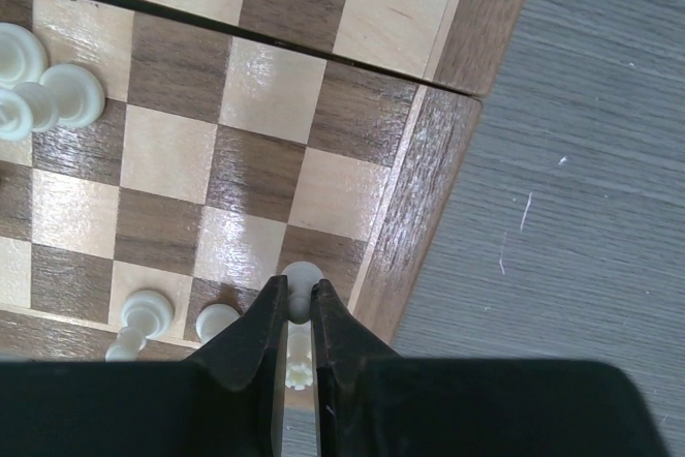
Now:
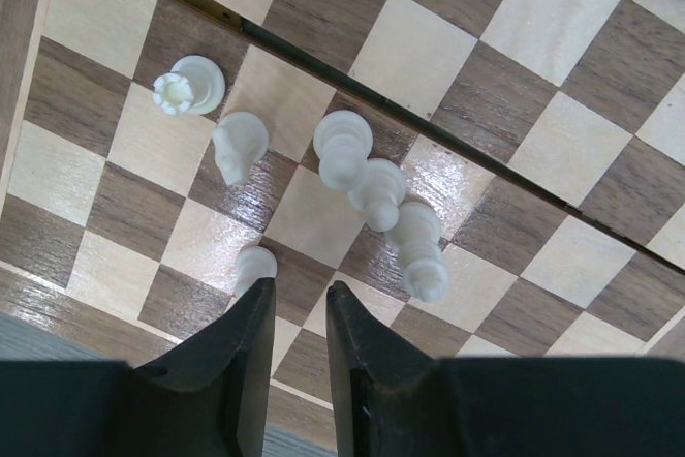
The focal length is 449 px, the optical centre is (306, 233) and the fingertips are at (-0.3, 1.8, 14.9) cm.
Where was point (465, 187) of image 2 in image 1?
[110, 35]
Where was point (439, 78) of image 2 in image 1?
out of view
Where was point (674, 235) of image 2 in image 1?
[356, 30]
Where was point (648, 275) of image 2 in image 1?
[354, 86]
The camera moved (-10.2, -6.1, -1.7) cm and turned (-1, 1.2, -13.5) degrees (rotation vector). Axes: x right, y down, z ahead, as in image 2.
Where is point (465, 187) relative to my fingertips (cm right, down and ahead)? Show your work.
Same point in image 1: (110, 35)
Lens distortion: small
With the camera's turn undone = (110, 35) rotated by (1, -1.2, 13.5) degrees = (151, -18)
Parallax in x = 151 - 465 = -314 px
Pixels from centre = 151 - 306 = -155 px
Depth = (focal length * move right - pixels from centre * move ahead) / parallax = (449 * (-10.2) - (-155) * (-1.7)) / (-314) = (-4579.8 - 263.5) / (-314) = -4843.3 / (-314) = 15.4 cm
Right of the camera = (x - centre x) * depth / focal length = (465 - 306) * 15.4 / 449 = 5.5 cm
Down from the camera = (y - centre y) * depth / focal length = (187 - 233) * 15.4 / 449 = -1.6 cm
From the fingertips = (right, down, depth) - fingertips = (5.5, -1.6, 15.4) - (-0.3, 1.8, 14.9) = (5.8, -3.4, 0.5) cm
If I closed now, would that point be between the fingertips? no
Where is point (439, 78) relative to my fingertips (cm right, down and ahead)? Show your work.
Same point in image 1: out of view, so can't triangulate
Depth by eye: about 14.1 cm
Right of the camera = (x - centre x) * depth / focal length = (439 - 306) * 14.1 / 449 = 4.2 cm
Down from the camera = (y - centre y) * depth / focal length = (78 - 233) * 14.1 / 449 = -4.9 cm
From the fingertips = (right, down, depth) - fingertips = (4.2, -4.9, 14.1) - (-0.3, 1.8, 14.9) = (4.5, -6.7, -0.8) cm
If I closed now, would that point be between the fingertips? no
